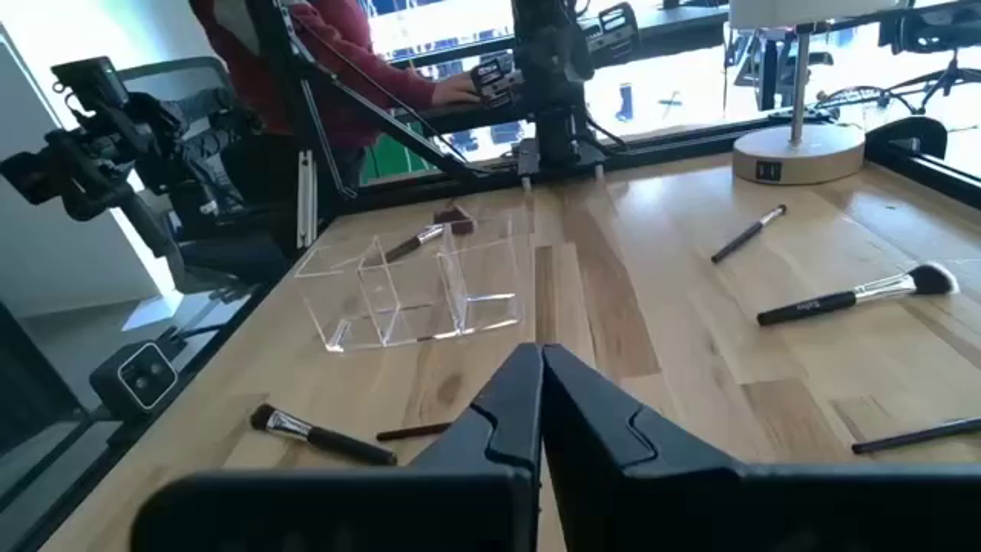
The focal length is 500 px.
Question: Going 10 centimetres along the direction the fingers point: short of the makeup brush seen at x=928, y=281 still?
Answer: Yes.

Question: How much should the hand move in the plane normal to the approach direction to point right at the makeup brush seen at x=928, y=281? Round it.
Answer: Right 0.30 metres, down 0.08 metres.

